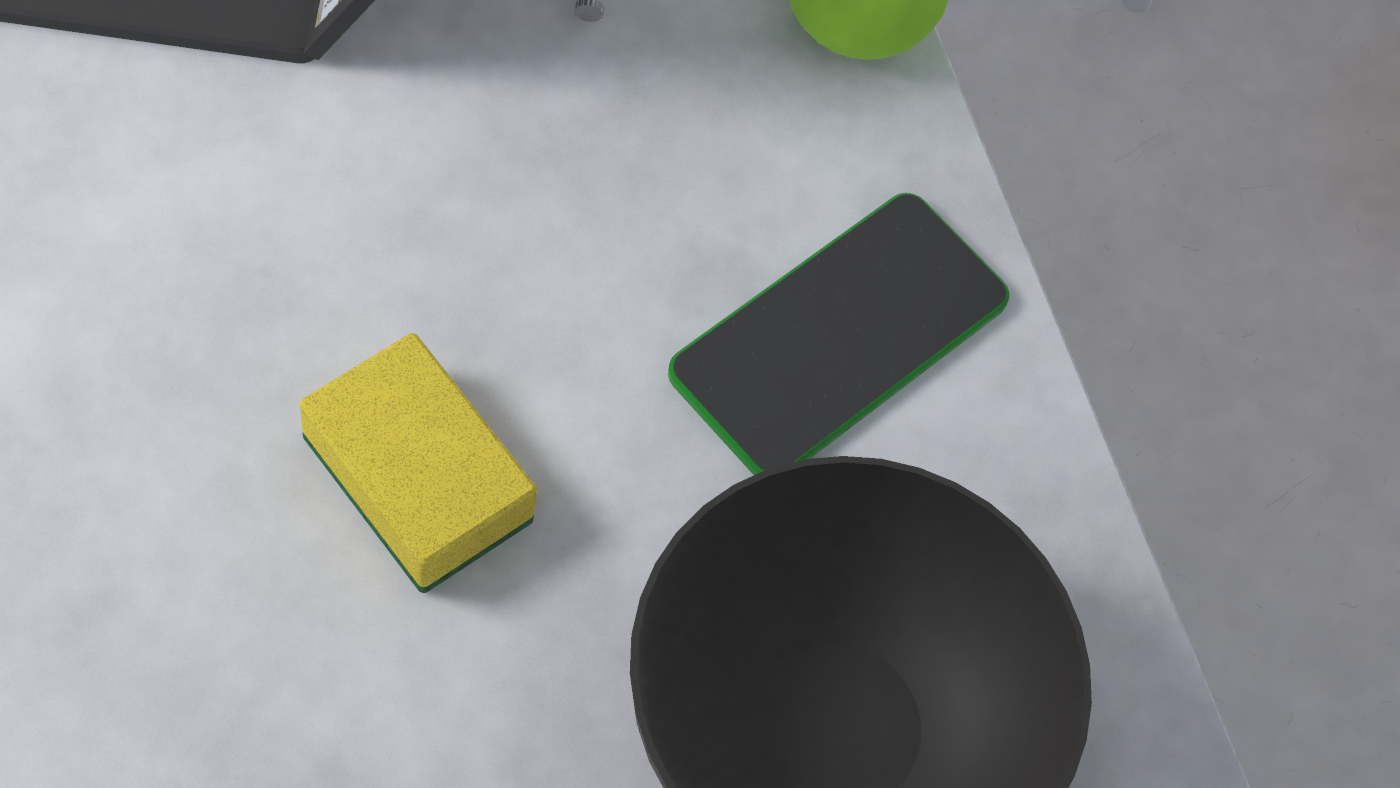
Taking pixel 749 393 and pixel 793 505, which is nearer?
pixel 793 505

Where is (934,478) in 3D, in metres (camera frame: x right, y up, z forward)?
(0.099, -0.036, 1.017)

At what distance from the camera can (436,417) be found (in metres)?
1.049

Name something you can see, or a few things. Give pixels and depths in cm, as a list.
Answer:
- phone (838, 334): 112.0 cm

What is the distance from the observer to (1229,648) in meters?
1.978

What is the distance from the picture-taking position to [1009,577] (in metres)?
1.027

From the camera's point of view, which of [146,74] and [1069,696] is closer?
[1069,696]

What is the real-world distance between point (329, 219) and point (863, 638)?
0.315 metres

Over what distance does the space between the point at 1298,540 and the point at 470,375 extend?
1.117 metres

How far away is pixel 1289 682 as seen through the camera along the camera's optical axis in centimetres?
197.1

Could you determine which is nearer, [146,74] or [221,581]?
[221,581]

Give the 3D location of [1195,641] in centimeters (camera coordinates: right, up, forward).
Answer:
(40.5, -20.2, 197.7)

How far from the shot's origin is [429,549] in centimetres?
102.2

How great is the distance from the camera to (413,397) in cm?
105.2

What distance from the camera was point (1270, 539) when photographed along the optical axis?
2026mm

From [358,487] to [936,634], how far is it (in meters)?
0.258

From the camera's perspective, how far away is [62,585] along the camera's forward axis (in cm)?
103.4

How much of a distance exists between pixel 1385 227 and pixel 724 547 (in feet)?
4.310
